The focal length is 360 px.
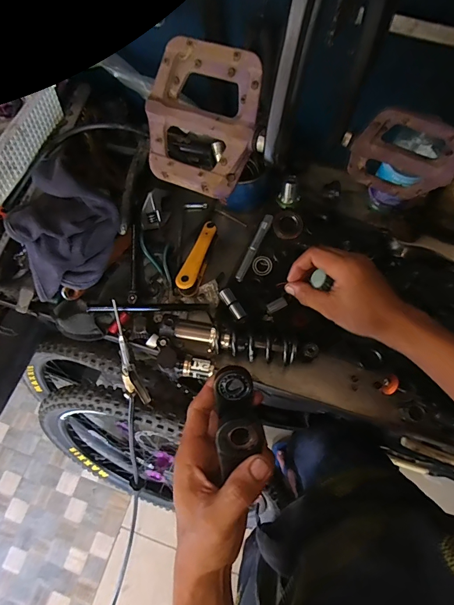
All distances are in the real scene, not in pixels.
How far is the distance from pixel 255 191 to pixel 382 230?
0.718 ft

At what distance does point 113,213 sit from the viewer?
53.0 cm

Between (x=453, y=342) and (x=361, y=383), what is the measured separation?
174 millimetres

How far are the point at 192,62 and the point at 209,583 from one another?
0.413 meters

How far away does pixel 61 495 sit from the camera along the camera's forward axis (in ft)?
4.153

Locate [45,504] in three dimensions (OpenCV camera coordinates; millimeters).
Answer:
(-629, 700, 1252)

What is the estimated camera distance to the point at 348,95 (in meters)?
0.295

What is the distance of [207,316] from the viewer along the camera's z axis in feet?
1.909

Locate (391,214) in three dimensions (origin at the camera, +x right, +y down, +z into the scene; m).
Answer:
(0.276, -0.147, 0.608)

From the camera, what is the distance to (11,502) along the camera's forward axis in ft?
4.139

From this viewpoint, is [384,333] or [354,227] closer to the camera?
[384,333]

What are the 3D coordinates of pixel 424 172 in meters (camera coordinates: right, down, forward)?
(0.194, -0.128, 0.356)

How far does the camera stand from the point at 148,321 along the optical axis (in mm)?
548

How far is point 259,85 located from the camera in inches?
10.74

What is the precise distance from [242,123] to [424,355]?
0.296m

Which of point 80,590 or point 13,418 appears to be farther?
point 13,418

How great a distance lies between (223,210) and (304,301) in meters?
0.288

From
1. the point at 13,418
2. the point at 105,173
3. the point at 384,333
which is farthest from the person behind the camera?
the point at 13,418

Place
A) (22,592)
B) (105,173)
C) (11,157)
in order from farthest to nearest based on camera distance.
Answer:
(22,592) → (105,173) → (11,157)

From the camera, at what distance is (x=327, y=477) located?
584mm

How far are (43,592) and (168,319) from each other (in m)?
1.222

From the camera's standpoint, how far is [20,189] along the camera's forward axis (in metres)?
0.588

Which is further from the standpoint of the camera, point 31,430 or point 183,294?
point 31,430
